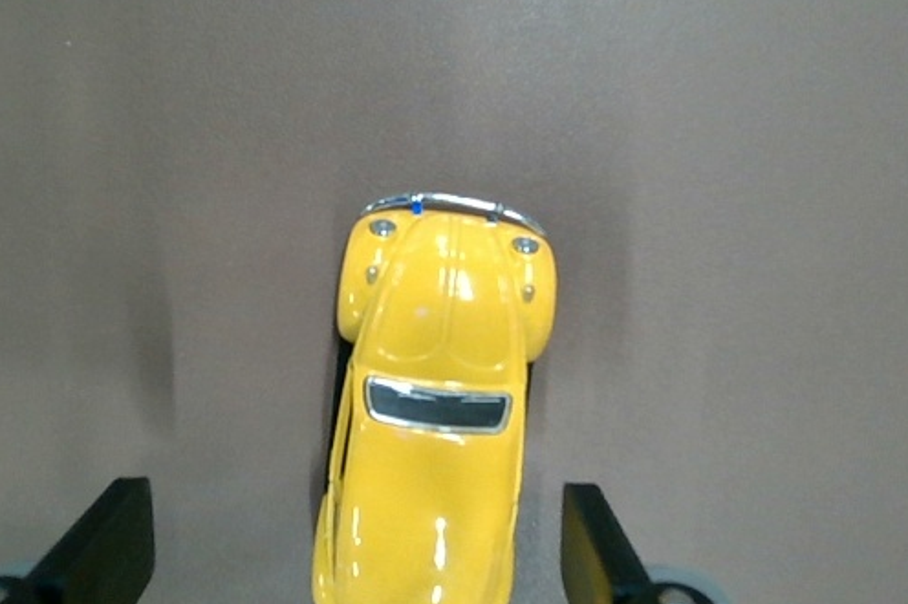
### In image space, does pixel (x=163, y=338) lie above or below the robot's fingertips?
above

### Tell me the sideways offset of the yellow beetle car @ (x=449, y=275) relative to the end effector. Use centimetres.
right: 1.8 cm

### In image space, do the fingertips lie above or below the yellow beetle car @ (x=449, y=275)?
below

